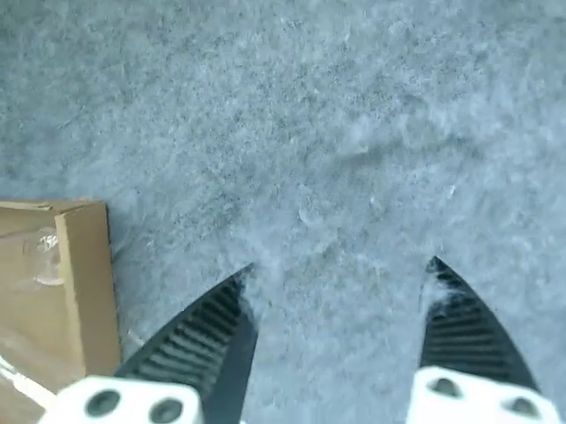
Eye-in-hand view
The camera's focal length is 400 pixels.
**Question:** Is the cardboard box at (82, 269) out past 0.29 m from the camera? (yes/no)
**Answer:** No

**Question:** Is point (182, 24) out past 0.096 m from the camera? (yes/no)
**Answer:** Yes

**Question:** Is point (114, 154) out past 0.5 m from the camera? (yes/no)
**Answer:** No

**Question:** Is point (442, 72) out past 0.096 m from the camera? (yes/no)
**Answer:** Yes

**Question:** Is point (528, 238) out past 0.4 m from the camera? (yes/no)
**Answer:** No

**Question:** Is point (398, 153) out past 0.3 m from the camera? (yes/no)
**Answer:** No

